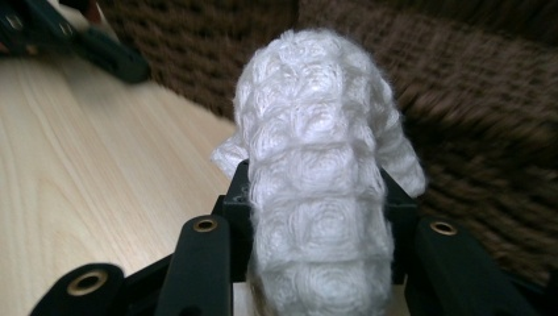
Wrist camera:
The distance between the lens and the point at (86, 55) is 18.2 centimeters.
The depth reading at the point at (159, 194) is 15.1 centimeters.
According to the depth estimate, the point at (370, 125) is 7.3 centimeters from the camera.
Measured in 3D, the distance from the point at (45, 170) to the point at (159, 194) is 7.5 centimeters.
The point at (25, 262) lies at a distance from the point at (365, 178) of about 16.0 centimeters.
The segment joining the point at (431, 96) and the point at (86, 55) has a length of 20.0 centimeters.
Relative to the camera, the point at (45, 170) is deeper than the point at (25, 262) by 3.2 centimeters.
